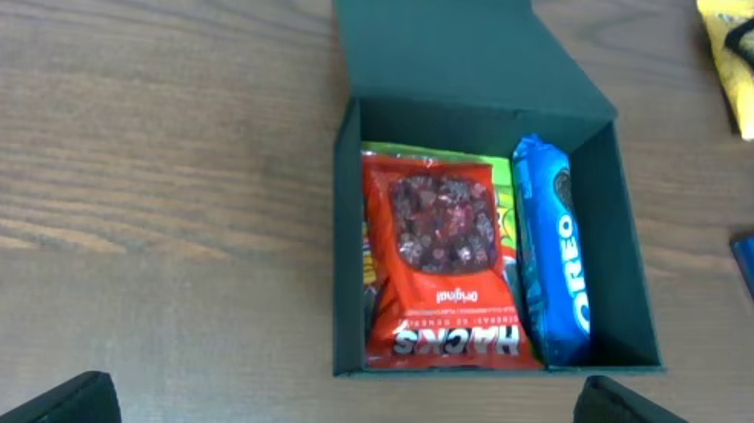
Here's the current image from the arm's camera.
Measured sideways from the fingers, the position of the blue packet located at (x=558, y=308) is 15.2 cm right.
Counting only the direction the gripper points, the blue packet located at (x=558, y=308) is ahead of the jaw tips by 21.7 cm.
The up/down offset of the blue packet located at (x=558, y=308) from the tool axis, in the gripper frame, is 13.5 cm down.
